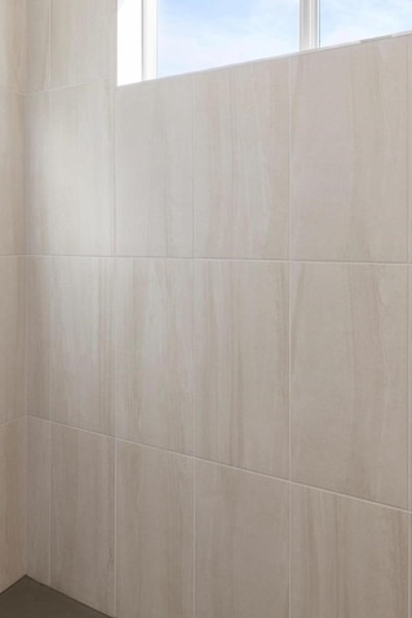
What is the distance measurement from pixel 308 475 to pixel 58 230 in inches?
38.2

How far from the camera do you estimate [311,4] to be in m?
1.59

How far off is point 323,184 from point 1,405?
1155 mm

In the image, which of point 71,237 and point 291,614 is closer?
point 291,614

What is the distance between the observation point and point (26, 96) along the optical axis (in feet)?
6.47

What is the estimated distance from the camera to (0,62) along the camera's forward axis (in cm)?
188

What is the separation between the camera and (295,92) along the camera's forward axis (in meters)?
1.47

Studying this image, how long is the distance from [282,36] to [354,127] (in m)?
0.41

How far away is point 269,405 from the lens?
62.4 inches

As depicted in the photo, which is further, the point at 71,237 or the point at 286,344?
the point at 71,237

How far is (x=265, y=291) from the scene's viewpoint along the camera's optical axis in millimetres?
1561

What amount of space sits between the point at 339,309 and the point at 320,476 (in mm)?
376

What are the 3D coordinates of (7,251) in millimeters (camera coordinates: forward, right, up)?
(1959, -592, 175)

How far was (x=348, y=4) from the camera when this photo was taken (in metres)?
1.55

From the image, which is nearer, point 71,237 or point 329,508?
point 329,508

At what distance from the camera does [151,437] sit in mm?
1791

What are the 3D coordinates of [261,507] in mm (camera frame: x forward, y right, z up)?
(1623, 130, -459)

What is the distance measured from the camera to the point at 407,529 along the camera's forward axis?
143cm

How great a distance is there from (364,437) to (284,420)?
191mm

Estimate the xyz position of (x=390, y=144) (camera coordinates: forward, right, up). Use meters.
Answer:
(1.37, 0.39, 0.35)

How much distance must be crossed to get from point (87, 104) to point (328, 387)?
3.34 ft
